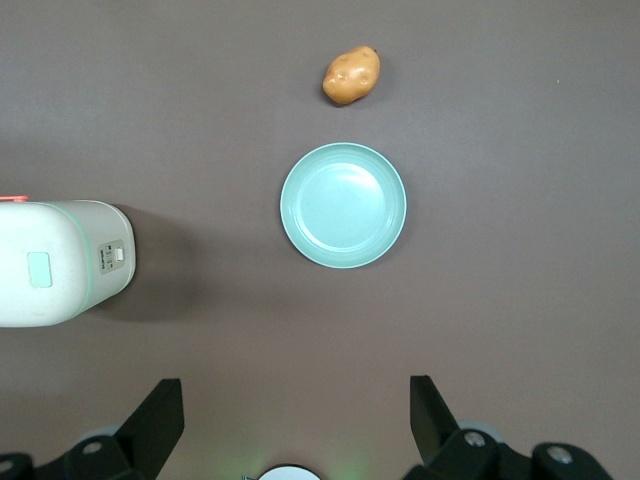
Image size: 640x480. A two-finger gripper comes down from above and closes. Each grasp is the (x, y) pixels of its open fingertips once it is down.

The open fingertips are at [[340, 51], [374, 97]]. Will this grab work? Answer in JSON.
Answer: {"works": true}

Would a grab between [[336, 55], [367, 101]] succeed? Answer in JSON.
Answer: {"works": true}

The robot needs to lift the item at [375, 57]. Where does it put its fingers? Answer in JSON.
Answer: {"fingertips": [[340, 51], [363, 104]]}

